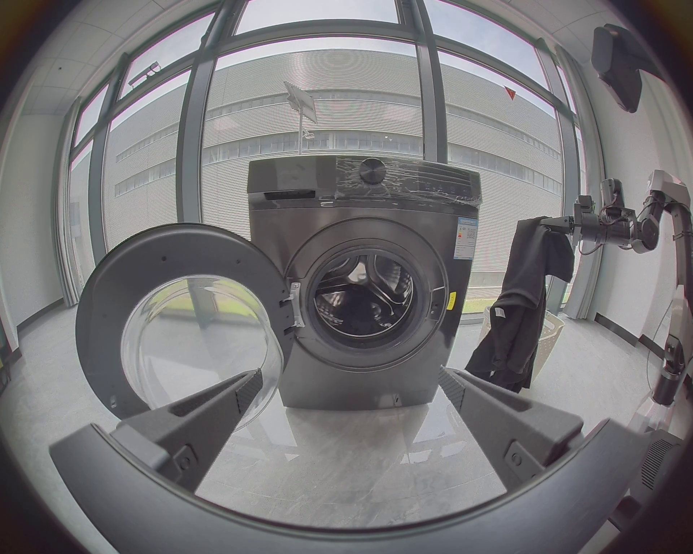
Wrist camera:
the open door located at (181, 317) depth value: 0.232 m
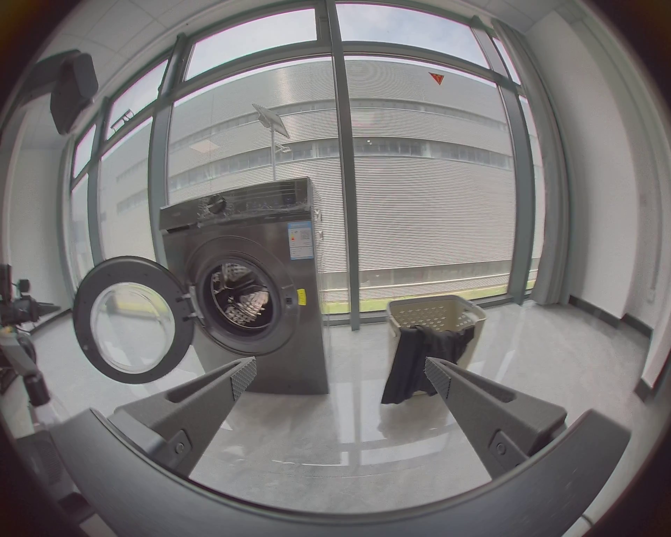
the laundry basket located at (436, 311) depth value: 0.781 m
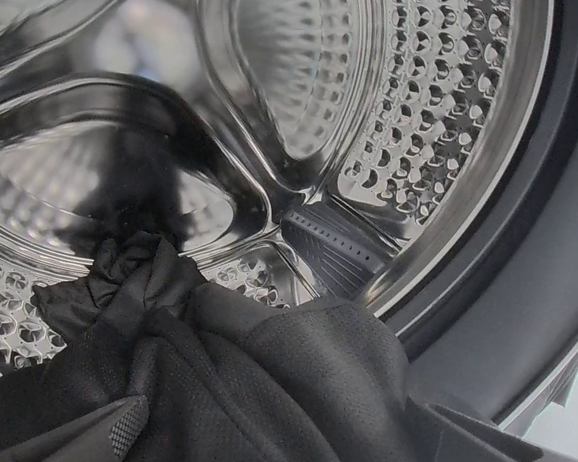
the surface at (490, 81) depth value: 0.181 m
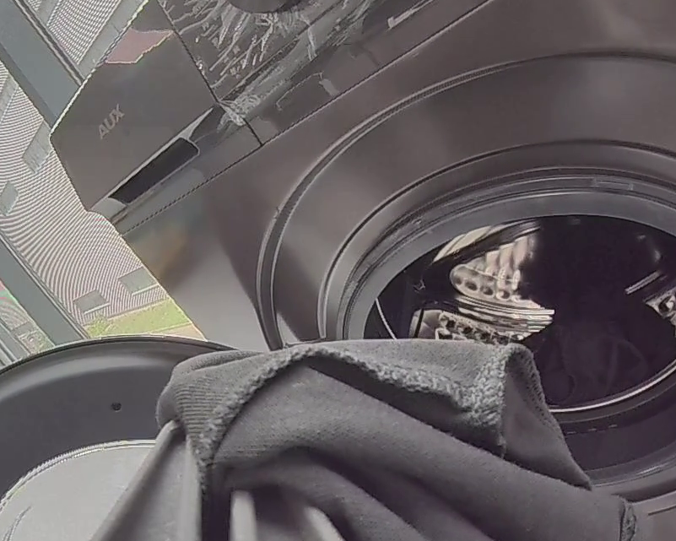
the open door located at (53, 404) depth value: 0.297 m
